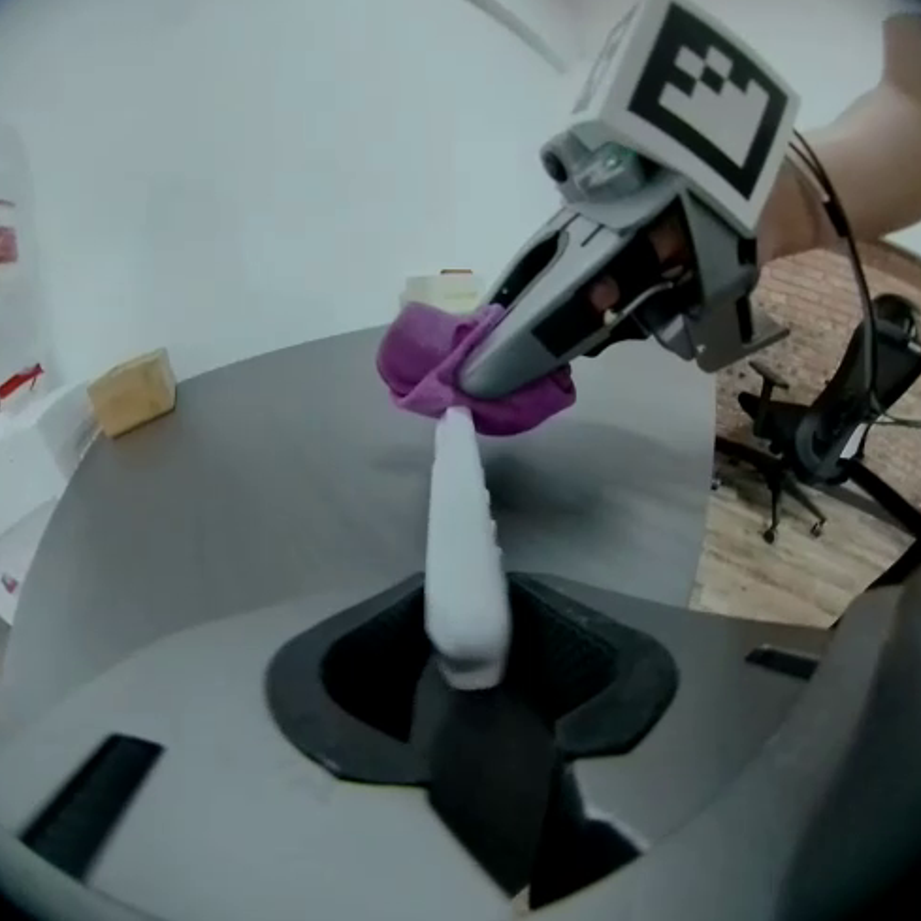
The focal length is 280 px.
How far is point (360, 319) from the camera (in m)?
0.721
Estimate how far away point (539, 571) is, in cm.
11.8
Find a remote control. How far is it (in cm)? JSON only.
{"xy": [464, 545], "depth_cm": 9.1}
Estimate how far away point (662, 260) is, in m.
0.084
